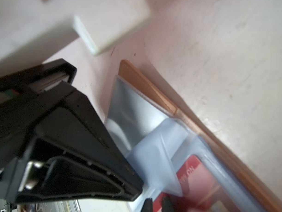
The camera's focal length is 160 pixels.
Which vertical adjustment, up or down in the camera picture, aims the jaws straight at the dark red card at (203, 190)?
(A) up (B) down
(A)
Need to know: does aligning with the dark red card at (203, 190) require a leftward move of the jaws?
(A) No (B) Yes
(A)
